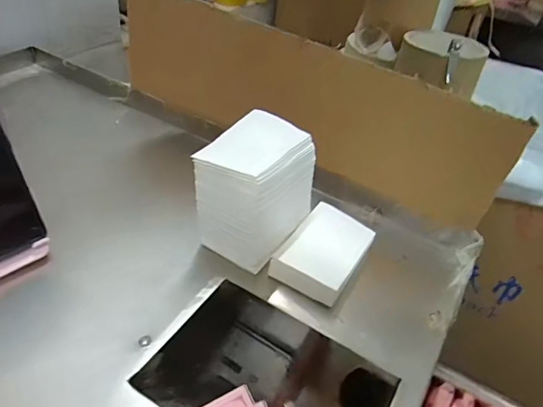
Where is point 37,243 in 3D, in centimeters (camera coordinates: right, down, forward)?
(-21.6, 3.7, 40.6)

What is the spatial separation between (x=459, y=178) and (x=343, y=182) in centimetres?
12.4

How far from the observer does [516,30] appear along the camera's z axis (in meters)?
1.337

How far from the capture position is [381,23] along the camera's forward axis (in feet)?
1.856

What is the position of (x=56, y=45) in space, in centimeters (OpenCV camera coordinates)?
(-34.5, -25.3, 70.5)

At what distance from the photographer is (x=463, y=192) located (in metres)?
0.438

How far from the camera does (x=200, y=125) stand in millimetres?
585

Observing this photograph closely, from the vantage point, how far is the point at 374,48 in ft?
1.935

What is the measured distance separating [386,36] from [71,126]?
1.410 ft

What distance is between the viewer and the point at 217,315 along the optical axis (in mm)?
519

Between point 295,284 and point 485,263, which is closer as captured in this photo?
point 295,284

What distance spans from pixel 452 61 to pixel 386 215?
0.611 ft

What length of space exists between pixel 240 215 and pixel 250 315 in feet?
0.598

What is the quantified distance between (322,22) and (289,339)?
897mm

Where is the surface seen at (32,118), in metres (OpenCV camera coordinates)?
(-0.316, -0.113, 0.582)

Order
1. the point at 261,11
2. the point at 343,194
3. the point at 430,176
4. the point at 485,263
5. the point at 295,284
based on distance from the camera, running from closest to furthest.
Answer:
the point at 295,284
the point at 430,176
the point at 343,194
the point at 485,263
the point at 261,11

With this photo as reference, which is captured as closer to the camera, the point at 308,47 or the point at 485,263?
the point at 308,47

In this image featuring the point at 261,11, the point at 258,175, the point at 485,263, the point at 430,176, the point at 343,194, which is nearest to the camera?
the point at 258,175

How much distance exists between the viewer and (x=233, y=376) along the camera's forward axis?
1.680 feet

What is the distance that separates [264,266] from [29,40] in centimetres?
54.1

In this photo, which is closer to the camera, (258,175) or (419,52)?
(258,175)

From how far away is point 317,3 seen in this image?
1128 mm

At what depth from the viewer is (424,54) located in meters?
0.504
